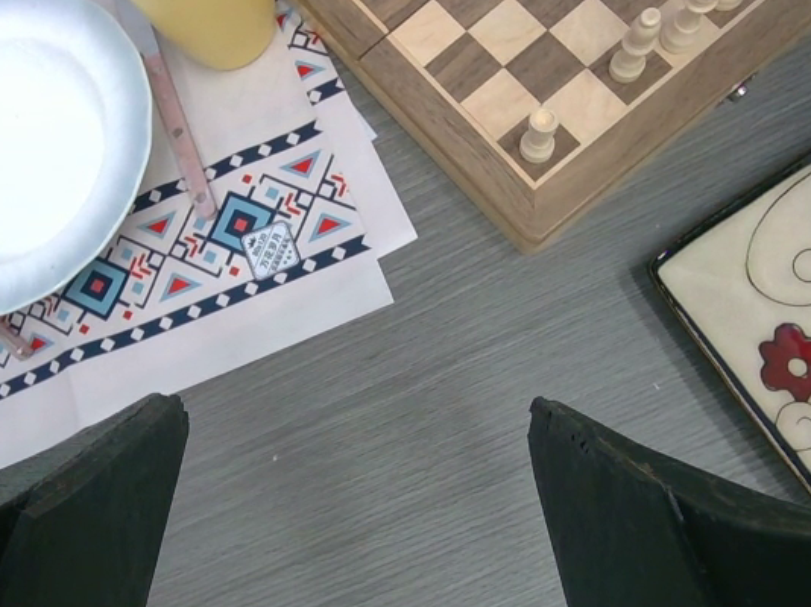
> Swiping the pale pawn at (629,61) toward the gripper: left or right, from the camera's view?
Left.
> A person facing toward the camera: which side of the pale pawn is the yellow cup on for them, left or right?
Right.
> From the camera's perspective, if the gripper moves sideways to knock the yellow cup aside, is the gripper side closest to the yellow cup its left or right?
Left.
